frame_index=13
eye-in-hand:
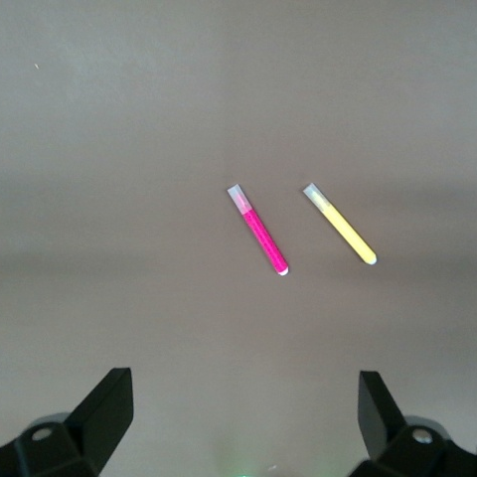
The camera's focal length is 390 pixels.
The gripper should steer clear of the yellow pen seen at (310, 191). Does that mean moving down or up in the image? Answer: down
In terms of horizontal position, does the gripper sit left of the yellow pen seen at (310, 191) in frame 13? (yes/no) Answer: yes
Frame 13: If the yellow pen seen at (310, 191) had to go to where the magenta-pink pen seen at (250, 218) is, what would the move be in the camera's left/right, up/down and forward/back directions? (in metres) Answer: 0.073m to the left, 0.032m down, 0.010m forward
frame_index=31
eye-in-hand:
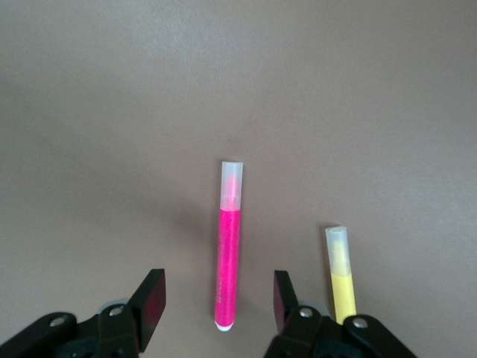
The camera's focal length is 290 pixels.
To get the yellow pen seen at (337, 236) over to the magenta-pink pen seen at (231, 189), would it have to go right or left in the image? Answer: left
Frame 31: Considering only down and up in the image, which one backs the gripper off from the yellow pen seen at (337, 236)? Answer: down
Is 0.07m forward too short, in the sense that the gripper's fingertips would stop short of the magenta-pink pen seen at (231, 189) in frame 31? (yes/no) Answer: no
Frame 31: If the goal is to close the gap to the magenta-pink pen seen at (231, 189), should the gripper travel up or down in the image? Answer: up
